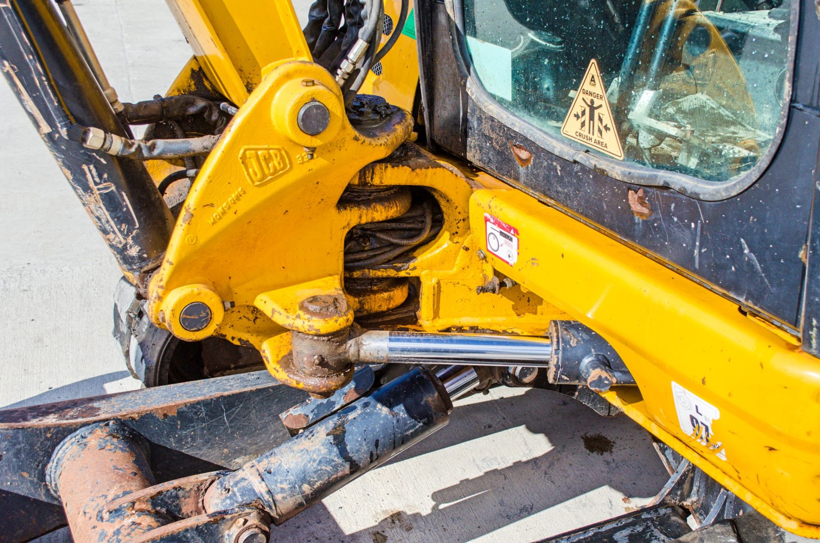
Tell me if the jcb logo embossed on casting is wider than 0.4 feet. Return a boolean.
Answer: false
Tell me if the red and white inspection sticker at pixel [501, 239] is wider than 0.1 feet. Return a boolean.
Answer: true
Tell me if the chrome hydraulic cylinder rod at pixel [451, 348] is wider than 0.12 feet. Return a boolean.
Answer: true
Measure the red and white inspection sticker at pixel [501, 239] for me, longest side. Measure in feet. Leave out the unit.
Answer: 0.4
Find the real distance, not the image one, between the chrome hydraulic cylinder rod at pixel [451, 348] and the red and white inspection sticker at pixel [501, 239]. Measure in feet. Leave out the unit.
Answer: 0.8
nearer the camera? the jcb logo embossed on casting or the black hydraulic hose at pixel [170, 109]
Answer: jcb logo embossed on casting
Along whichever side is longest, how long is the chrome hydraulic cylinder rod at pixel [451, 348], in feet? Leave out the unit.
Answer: 1.2
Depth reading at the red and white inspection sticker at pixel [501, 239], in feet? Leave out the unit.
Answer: 6.1
